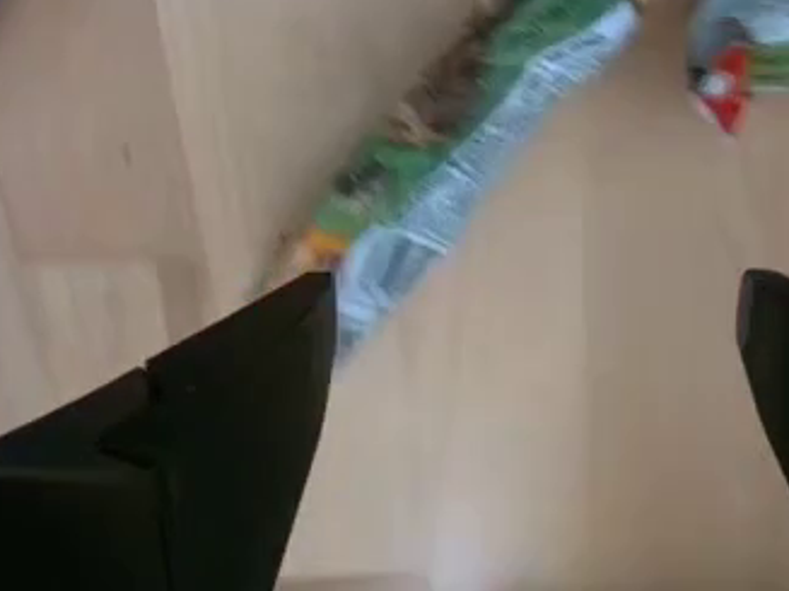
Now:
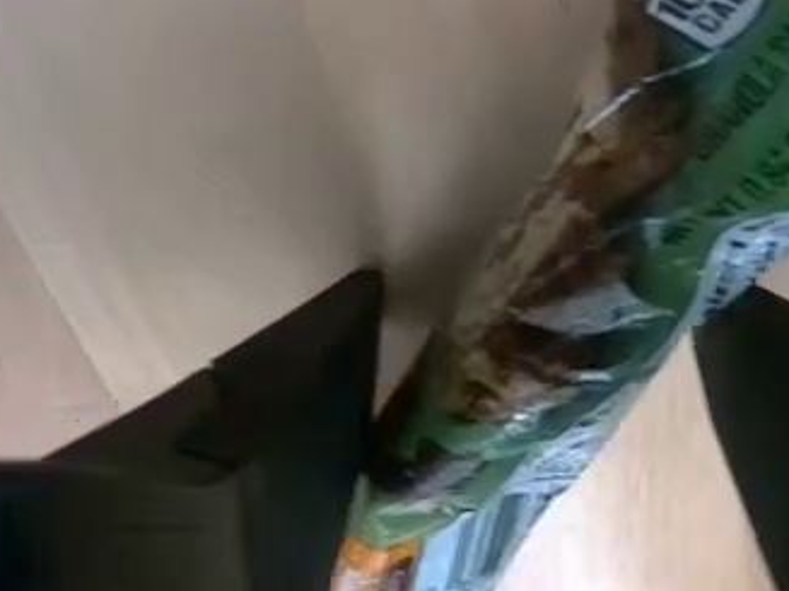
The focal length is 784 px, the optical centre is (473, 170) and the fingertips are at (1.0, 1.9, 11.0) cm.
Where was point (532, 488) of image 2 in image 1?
[418, 240]
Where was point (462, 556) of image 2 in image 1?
[371, 264]
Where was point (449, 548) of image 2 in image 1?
[363, 255]
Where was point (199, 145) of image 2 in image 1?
[296, 36]
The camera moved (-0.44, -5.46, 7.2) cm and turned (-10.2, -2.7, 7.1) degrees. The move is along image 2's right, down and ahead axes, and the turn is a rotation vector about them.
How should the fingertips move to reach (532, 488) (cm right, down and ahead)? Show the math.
Same point in image 1: (418, 240)
Lens distortion: small
Without the rotation = (418, 240) rotated by (10.2, 2.7, -7.1) degrees = (455, 104)
Parallax in y = 104 - 488 = -384 px
Pixels from centre = 104 - 170 = -66 px
Depth = (focal length * move down - pixels from centre * move ahead) / parallax = (784 * (-5.46) - (-66) * 7.2) / (-384) = (-4280.64 - (-475.2)) / (-384) = -3805.44 / (-384) = 9.9 cm
Right of the camera = (x - centre x) * depth / focal length = (532 - 473) * 9.9 / 784 = 0.7 cm
Down from the camera = (y - centre y) * depth / focal length = (488 - 170) * 9.9 / 784 = 4.0 cm
From the fingertips = (right, down, depth) - fingertips = (0.7, 4.0, 9.9) - (1.0, 1.9, 11.0) = (-0.3, 2.1, -1.1) cm
Between the fingers? maybe
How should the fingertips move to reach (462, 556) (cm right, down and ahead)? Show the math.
Same point in image 1: (371, 264)
Lens distortion: small
Without the rotation = (371, 264) rotated by (10.2, 2.7, -7.1) degrees = (413, 134)
Parallax in y = 134 - 556 = -422 px
Pixels from centre = 134 - 170 = -36 px
Depth = (focal length * move down - pixels from centre * move ahead) / parallax = (784 * (-5.46) - (-36) * 7.2) / (-422) = (-4280.64 - (-259.2)) / (-422) = -4021.44 / (-422) = 9.5 cm
Right of the camera = (x - centre x) * depth / focal length = (462 - 473) * 9.5 / 784 = -0.1 cm
Down from the camera = (y - centre y) * depth / focal length = (556 - 170) * 9.5 / 784 = 4.7 cm
From the fingertips = (right, down, depth) - fingertips = (-0.1, 4.7, 9.5) - (1.0, 1.9, 11.0) = (-1.1, 2.8, -1.5) cm
Between the fingers? no
